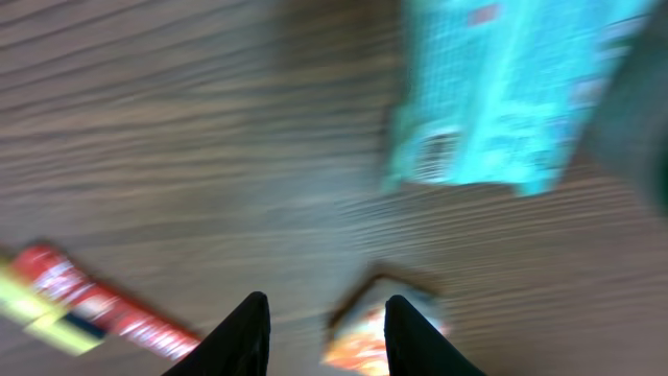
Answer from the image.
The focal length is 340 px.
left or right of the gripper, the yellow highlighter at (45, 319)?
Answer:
Left.
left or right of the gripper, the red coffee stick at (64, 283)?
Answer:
Left.
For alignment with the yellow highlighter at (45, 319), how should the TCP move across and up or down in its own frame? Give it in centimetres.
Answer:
Left by 19.2 cm, down by 10.3 cm.
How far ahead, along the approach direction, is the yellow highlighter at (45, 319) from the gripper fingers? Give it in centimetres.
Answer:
9.4 cm.
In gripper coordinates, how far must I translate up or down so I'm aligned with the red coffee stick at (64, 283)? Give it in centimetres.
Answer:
Down by 7.3 cm.
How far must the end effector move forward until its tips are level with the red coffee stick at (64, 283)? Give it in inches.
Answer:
3.7 in.
